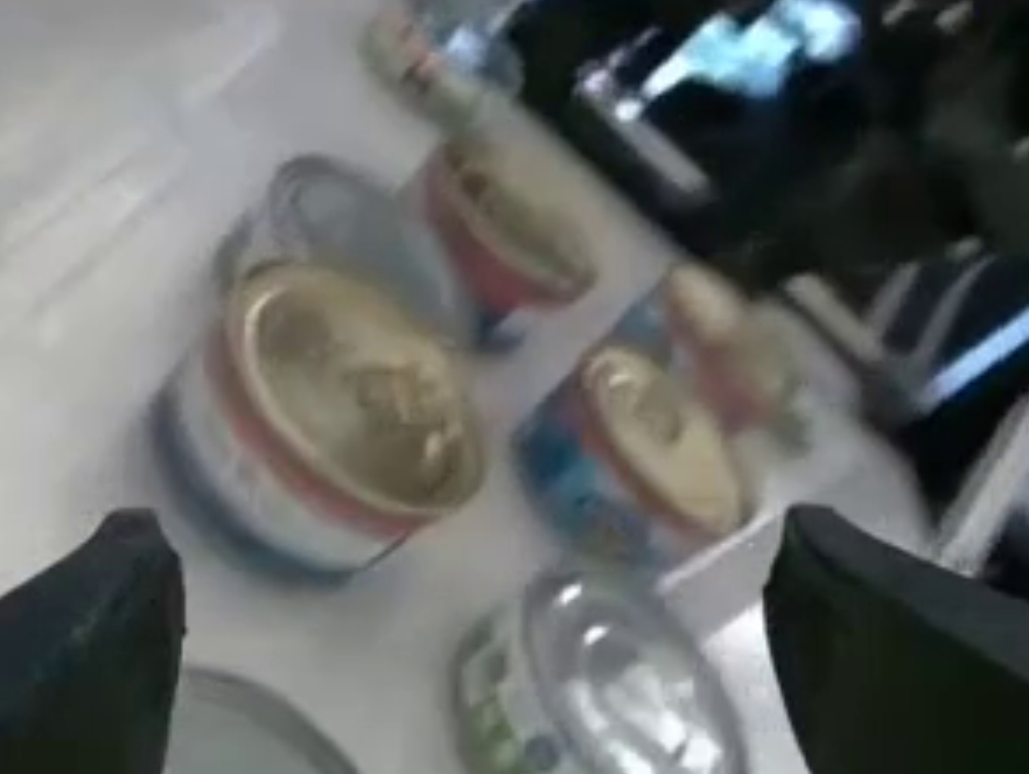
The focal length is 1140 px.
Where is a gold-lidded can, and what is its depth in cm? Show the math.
Pixel: (323, 425)
Edges: (221, 312), (416, 527)
Span in pixels = sqrt((416 - 221)^2 + (527 - 312)^2) = 290 px
Actual span: about 7.3 cm
Depth = focal length * actual span / span in pixels = 1140 * 7.3 / 290 = 28.7 cm
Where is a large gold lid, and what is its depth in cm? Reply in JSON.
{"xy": [509, 201], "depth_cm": 45.7}
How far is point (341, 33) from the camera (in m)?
0.590
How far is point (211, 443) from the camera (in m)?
0.284
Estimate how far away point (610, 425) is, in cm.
39.1
